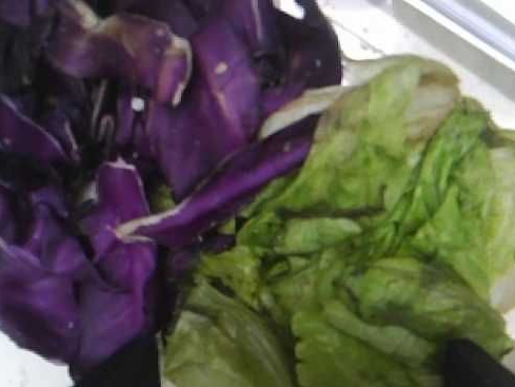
Measured horizontally, which is nearer the left border of the photo: the purple cabbage seen at [81, 158] or the lettuce seen at [384, 285]?
Answer:
the purple cabbage
From the camera's view, which side of the purple cabbage seen at [81, 158] faces away from the lettuce seen at [384, 285], right or left, so a sideways reach there won't hit the lettuce seen at [384, 285]?
Answer:
left
Looking from the bottom of the picture upward, is the purple cabbage seen at [81, 158] seen earlier than the lettuce seen at [384, 285]?
Answer:
no
